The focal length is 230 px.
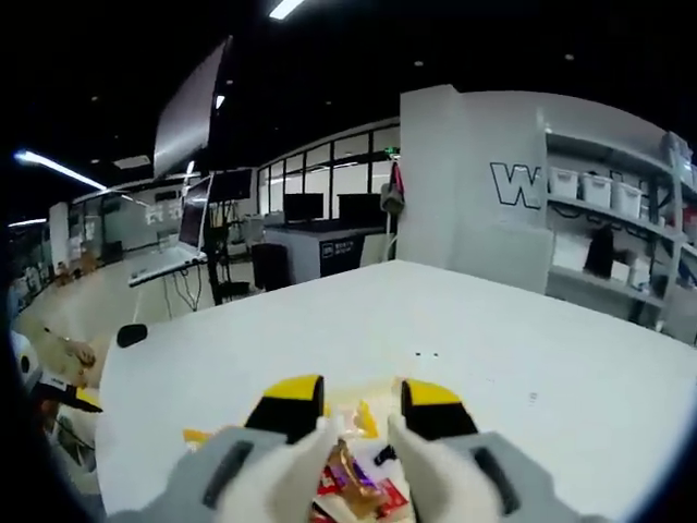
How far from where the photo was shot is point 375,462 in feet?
0.572

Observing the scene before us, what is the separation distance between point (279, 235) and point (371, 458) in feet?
8.417

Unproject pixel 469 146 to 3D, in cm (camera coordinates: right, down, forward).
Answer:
(118.8, -138.0, 197.7)

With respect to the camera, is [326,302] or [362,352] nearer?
[362,352]

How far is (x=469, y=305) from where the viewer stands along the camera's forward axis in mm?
596

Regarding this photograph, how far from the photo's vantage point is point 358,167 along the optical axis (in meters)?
3.632

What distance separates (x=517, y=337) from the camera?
16.69 inches

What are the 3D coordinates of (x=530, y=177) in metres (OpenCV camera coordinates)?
(1.704, -0.971, 1.649)

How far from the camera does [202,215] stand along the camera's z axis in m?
0.533

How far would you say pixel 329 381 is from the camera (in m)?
0.324

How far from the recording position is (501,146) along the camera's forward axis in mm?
1766

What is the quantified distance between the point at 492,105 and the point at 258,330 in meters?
2.846

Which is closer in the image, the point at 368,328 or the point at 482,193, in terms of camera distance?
the point at 368,328

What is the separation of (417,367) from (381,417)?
132 mm

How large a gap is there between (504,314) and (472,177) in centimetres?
207.4

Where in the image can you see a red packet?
(392, 496)

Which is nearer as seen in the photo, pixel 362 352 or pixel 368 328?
pixel 362 352

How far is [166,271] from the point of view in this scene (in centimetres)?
46.7
